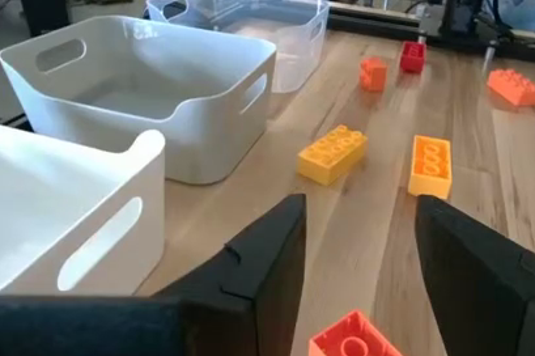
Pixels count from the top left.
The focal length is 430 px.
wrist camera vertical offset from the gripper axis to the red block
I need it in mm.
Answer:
down by 108
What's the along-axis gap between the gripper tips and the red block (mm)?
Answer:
61
